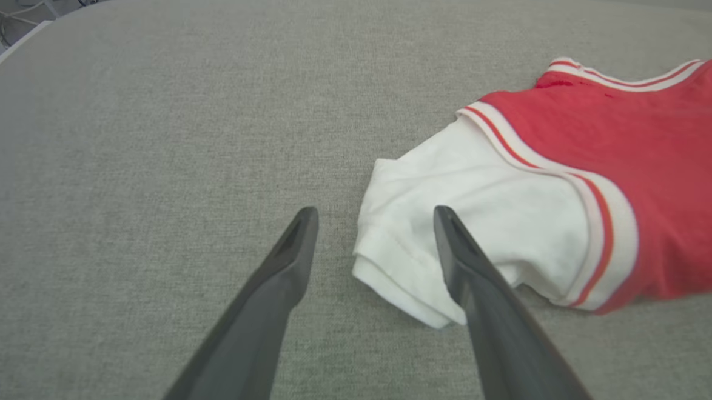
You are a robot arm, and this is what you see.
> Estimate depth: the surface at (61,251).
143 millimetres
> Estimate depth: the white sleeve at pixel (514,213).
113 millimetres
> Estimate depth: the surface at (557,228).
106 millimetres
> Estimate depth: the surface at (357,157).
167 millimetres
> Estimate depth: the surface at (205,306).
131 millimetres
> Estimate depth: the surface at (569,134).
160 millimetres
